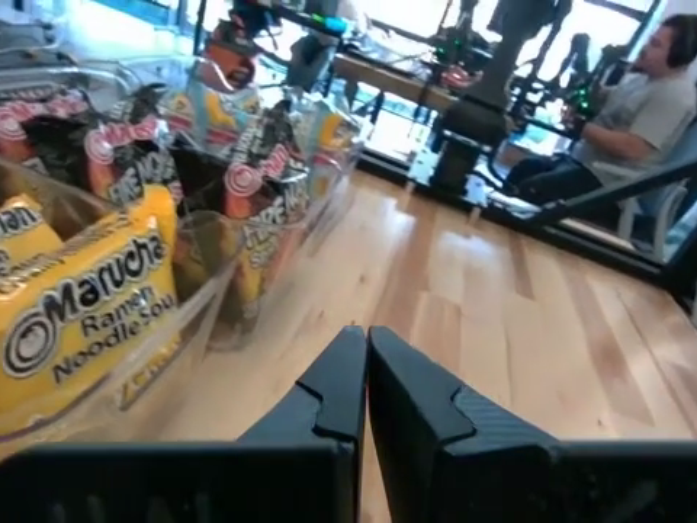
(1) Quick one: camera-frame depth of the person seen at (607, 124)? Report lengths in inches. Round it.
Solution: 97
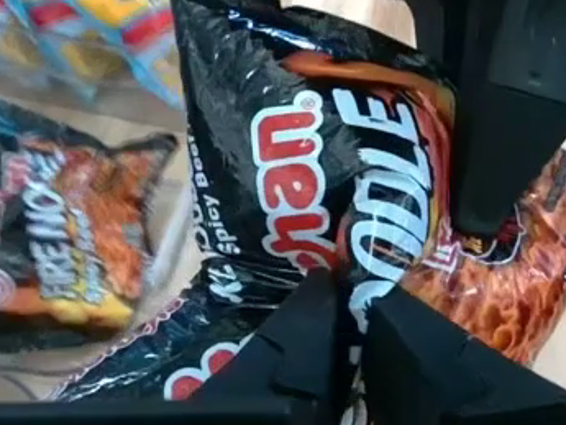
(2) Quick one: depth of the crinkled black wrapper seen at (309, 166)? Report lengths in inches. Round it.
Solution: 4
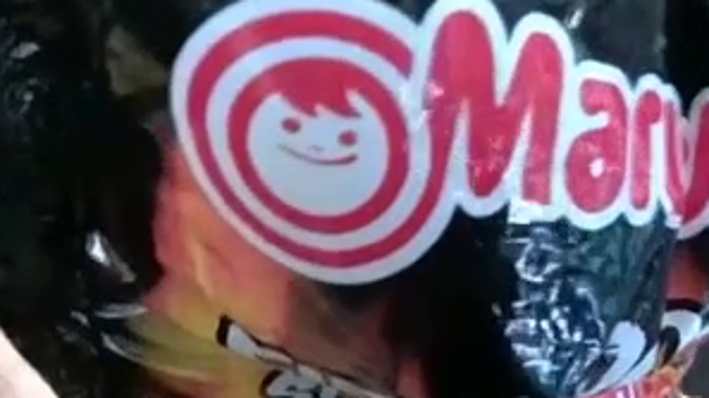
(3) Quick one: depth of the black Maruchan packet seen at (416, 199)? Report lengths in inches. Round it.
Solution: 3
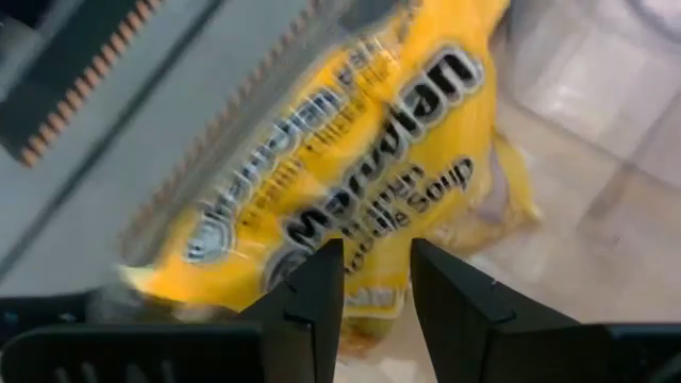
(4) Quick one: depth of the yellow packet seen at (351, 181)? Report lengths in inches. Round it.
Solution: 4
